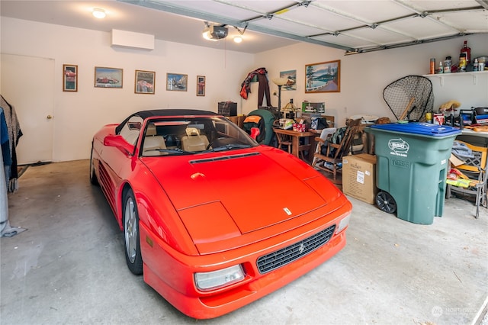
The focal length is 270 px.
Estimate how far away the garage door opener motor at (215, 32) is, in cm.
386.5
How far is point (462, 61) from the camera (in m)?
3.627
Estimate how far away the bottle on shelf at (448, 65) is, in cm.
379.7
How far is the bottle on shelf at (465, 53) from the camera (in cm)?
367.0
